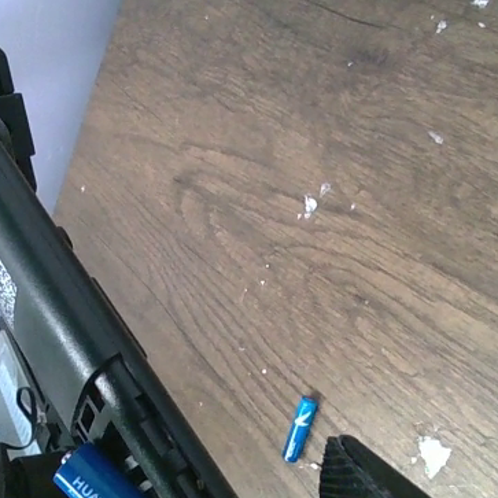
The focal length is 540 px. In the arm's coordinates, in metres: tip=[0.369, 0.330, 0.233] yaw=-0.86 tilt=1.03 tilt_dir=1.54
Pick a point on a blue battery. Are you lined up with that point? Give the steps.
Blue battery: pixel (306, 410)
Going straight down, the gripper lands at: (183, 467)
Error right in the picture: about -0.138 m, ignoring height (the point only appears right of the landing spot because of the viewpoint)
Error up in the picture: about -0.008 m, ignoring height (the point only appears above the landing spot because of the viewpoint)
Picture right, in the arm's axes = (cos(yaw), sin(yaw)) = (cos(-0.86), sin(-0.86)) = (0.652, -0.758)
Picture up, in the arm's axes = (-sin(yaw), cos(yaw)) = (0.758, 0.652)
Move = error right * picture right + error up * picture up = -0.138 * (0.652, -0.758) + (-0.008) * (0.758, 0.652) = (-0.096, 0.099) m
New position = tip + move = (0.369, 0.330) + (-0.096, 0.099) = (0.273, 0.429) m
Length of the move = sqrt((-0.096)^2 + 0.099^2) = 0.138 m
Lined up (within 0.02 m)? 0.138 >= 0.02, so no
